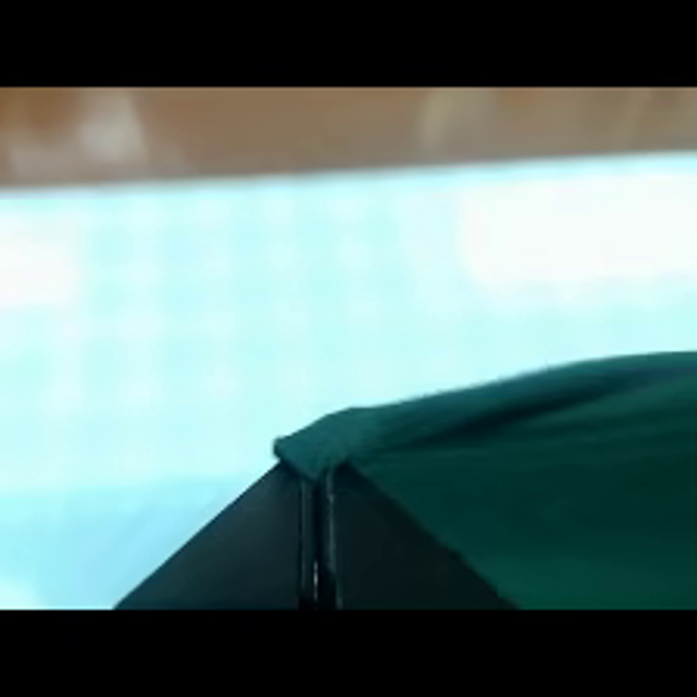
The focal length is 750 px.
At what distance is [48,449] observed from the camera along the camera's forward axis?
688 millimetres

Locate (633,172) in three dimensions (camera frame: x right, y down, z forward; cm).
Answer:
(36.2, -22.1, 87.8)

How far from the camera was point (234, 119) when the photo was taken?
33.55 inches

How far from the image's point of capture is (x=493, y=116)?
0.877m

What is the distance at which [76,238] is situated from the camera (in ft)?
2.635

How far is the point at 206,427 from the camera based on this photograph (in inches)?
27.78

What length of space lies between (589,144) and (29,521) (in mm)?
738

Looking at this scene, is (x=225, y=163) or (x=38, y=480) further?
(x=225, y=163)

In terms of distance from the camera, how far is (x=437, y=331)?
767mm

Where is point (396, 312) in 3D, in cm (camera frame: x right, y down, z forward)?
(7.5, -5.0, 77.7)

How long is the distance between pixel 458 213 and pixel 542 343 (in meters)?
0.184

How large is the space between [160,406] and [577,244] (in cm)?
48.2

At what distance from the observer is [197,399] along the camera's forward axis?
71.9cm

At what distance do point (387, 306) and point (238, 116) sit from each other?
0.285 meters

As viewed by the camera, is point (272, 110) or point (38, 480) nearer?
point (38, 480)

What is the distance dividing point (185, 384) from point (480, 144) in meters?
0.454

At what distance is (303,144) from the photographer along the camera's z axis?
34.25 inches

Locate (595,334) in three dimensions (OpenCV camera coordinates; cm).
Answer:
(27.9, -2.7, 77.0)

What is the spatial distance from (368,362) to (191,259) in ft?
0.729

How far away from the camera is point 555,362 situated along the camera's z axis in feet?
2.472
